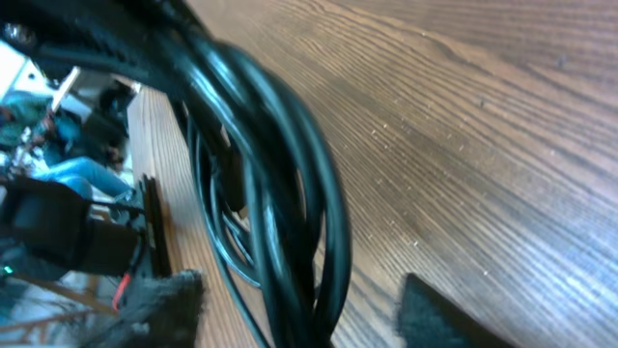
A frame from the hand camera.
(1) Say the depth of pixel <123, 145>. Measure in cm. Roughly is fine. Format: JSON
Solution: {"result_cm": 254}
(2) Give me the depth of pixel <518, 192>. Measure in cm. Roughly is fine. Format: JSON
Solution: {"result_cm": 18}
(3) What's the 3D distance pixel <518, 192> to pixel <123, 145> (cm)? Roughly is fine. Format: JSON
Solution: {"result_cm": 288}
(4) In this photo, does pixel <62, 259> lie less than 14 cm from the point the shot was taken from? Format: JSON
Solution: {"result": false}
(5) depth from camera for pixel <225, 304>
Measure in cm. Roughly is fine. Format: JSON
Solution: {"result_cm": 29}
(6) Now determine: pixel <456, 212> or pixel <547, 299>, which is farther from the camera? Format: JSON
Solution: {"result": "pixel <456, 212>"}
(7) Is the camera more than 28 cm away from pixel <450, 188>? Format: JSON
Solution: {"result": false}
